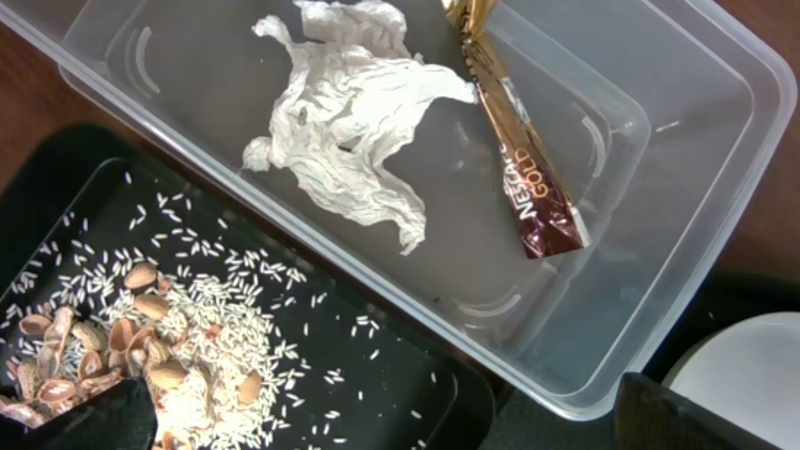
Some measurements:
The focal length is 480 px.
Question: Q: in the gripper's frame, how should the end effector translate to align with the white tissue?
Answer: Left 0.013 meters; up 0.031 meters

Question: Looking at the image, how far left or right of the fingertips is the brown snack wrapper?
Answer: Right 0.093 meters

Question: Quick check: fingertips to the shallow black tray near <70, 183>, along the approach axis, how far?
Answer: ~0.179 meters

Question: Give the along-axis distance from the fingertip plane to the white tissue.
Answer: ~0.179 meters

